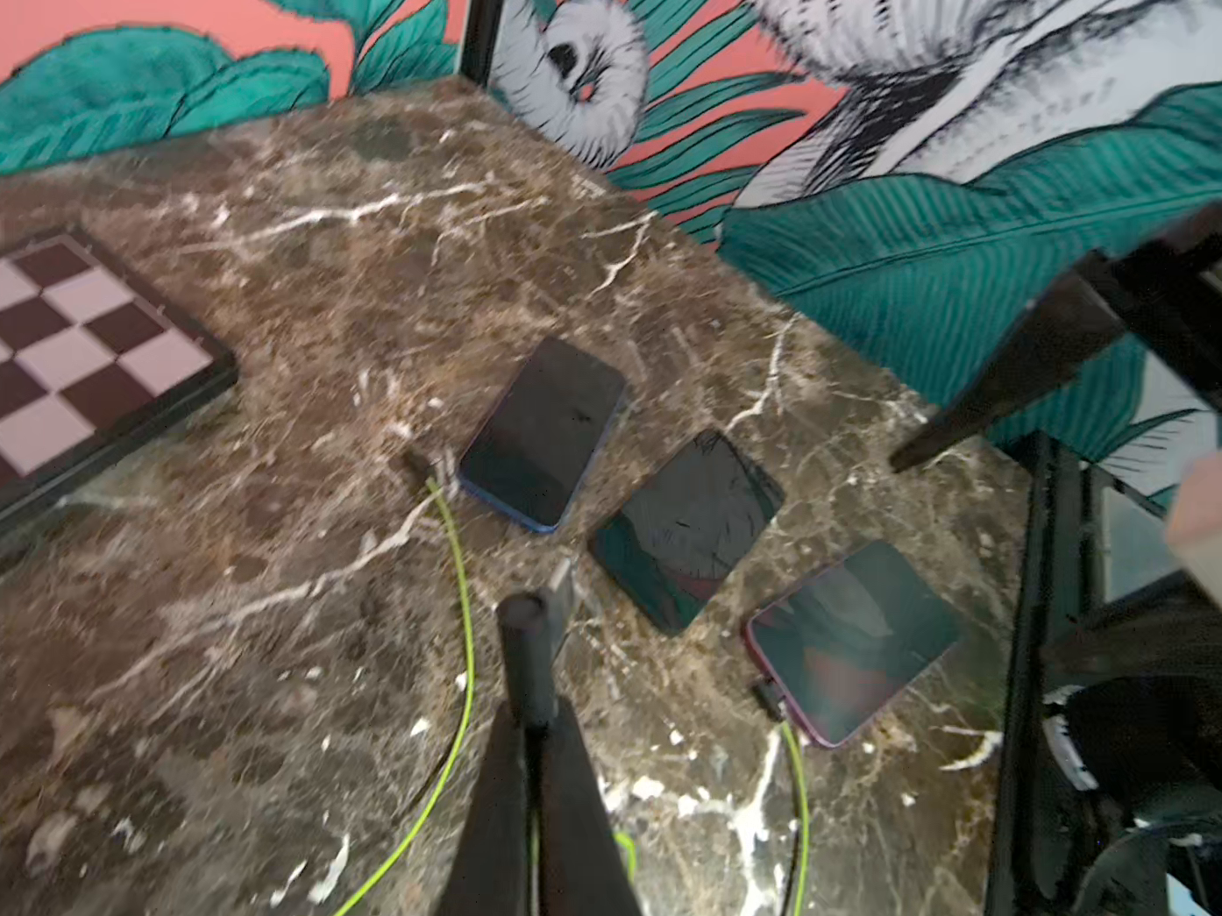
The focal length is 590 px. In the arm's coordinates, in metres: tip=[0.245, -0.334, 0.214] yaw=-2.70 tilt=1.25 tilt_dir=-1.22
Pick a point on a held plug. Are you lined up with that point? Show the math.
Held plug: at (524, 641)
Going straight down, the gripper lands at: (399, 892)
Offset right in the picture ≈ -0.009 m (measured parallel to the ground, though from here the point appears right of the landing spot)
Offset up in the picture ≈ 0.003 m
Picture right, in the arm's axes = (cos(yaw), sin(yaw)) = (cos(-2.70), sin(-2.70)) = (-0.904, -0.427)
Picture up, in the arm's axes = (-sin(yaw), cos(yaw)) = (0.427, -0.904)
Move = offset right × picture right + offset up × picture up = -0.009 × (-0.904, -0.427) + 0.003 × (0.427, -0.904) = (0.009, 0.001) m
New position = tip + move = (0.245, -0.334) + (0.009, 0.001) = (0.254, -0.333) m
Distance to move = √(0.009² + 0.001²) = 0.009 m
Lined up (within 0.02 m)? 0.009 < 0.02, so yes
